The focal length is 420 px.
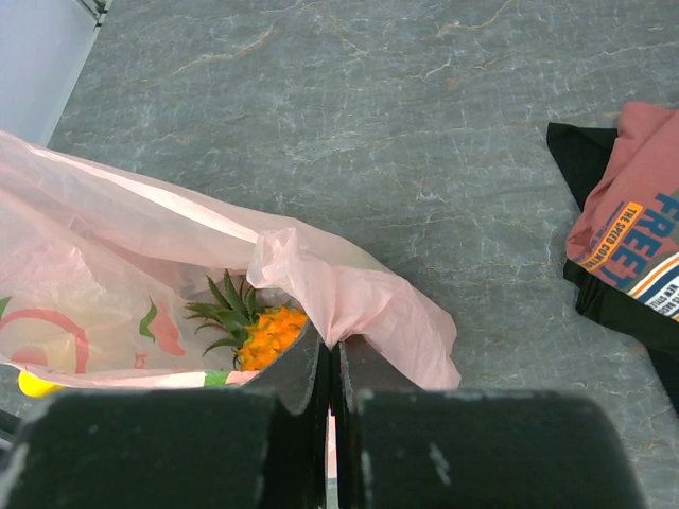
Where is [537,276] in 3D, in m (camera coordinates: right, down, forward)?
(0.217, 0.023, 0.450)

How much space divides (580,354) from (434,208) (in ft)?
0.72

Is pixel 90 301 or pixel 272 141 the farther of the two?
pixel 272 141

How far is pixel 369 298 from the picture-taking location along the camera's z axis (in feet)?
0.44

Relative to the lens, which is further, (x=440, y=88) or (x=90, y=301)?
(x=440, y=88)

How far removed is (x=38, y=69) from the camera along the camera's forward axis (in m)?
0.72

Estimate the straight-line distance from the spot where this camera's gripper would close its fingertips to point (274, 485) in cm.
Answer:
11.0

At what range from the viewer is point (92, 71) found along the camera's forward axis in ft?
2.32

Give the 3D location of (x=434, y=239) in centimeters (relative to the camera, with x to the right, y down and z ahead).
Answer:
(11.4, -1.9, 48.8)

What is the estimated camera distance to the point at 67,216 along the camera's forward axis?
0.30m

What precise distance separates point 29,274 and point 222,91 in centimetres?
41.8

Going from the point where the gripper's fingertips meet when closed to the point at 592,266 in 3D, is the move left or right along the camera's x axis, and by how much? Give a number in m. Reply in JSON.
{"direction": "right", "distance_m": 0.242}

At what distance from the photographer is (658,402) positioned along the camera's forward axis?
1.290 ft

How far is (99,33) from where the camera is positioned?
0.73 metres

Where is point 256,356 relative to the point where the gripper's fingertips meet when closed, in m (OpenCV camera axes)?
(-0.077, 0.078, 0.254)

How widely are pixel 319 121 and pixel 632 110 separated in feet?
1.21

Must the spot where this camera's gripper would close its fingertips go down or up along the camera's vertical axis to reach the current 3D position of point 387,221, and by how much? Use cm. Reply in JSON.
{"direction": "up", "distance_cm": 6.3}

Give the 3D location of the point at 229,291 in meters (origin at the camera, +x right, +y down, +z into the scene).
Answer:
(-0.115, 0.038, 0.444)

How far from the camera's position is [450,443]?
31mm

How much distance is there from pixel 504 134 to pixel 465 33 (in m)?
0.16

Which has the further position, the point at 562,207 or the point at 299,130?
the point at 299,130

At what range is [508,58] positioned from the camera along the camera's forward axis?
0.53 meters

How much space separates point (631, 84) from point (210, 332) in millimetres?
559

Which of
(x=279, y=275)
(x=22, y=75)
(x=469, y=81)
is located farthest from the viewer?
(x=22, y=75)

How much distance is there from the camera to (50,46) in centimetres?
73.3

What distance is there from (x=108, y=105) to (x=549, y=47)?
0.66 meters

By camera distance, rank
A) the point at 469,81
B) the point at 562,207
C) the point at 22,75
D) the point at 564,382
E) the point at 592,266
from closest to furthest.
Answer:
the point at 592,266 → the point at 564,382 → the point at 562,207 → the point at 469,81 → the point at 22,75
